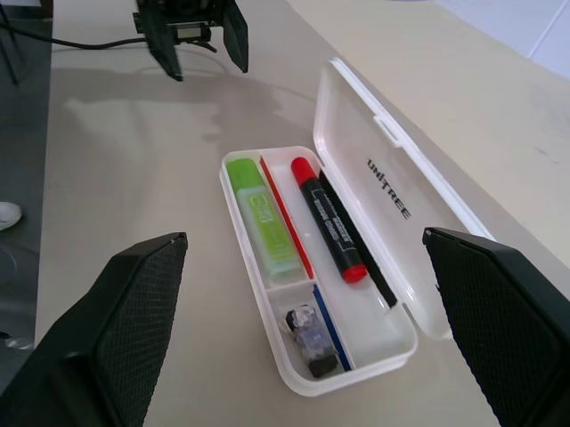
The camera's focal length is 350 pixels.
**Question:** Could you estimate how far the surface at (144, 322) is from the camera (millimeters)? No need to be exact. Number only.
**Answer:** 71

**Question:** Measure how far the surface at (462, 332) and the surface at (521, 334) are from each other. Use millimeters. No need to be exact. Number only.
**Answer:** 20

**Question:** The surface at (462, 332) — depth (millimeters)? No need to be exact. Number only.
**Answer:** 83

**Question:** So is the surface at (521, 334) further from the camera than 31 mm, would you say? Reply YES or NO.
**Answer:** YES

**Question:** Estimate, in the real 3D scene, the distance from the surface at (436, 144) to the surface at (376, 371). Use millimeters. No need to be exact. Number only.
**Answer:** 304

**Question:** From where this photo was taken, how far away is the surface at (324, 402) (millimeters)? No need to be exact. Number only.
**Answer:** 198

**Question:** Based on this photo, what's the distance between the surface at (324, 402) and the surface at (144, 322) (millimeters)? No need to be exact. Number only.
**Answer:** 162

